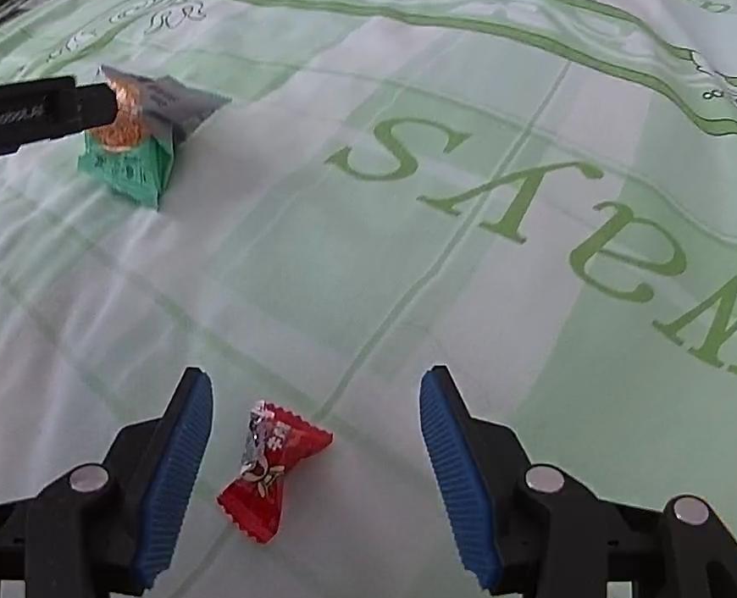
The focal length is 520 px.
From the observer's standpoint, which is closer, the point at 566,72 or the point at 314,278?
the point at 314,278

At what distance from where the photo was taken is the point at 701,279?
0.642 ft

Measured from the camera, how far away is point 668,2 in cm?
33.3

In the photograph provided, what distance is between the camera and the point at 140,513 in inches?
2.83

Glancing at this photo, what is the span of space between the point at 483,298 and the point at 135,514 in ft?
0.475

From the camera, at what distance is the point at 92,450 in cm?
16.0

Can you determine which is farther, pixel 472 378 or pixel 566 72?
pixel 566 72

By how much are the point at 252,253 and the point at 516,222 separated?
0.110 m

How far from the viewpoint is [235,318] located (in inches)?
7.48

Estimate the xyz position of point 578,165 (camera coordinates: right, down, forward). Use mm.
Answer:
(100, -60, 225)

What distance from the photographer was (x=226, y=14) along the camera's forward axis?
37.0 centimetres

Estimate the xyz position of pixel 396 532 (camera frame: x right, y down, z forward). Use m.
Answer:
(0.009, 0.069, 0.142)

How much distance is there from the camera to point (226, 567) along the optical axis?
13.5 centimetres

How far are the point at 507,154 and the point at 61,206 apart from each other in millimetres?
234

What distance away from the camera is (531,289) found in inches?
7.45

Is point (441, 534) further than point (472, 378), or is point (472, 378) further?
point (472, 378)

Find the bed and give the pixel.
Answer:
[484, 290]

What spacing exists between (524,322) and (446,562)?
8.8 centimetres
